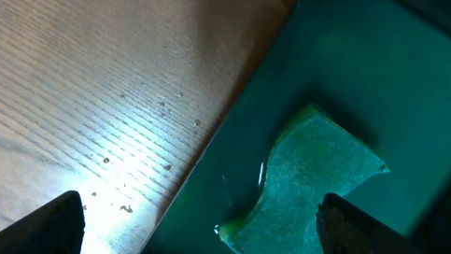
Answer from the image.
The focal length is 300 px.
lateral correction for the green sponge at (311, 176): right
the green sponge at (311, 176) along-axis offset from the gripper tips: 90 millimeters
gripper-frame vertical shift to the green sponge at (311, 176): 63 millimeters down
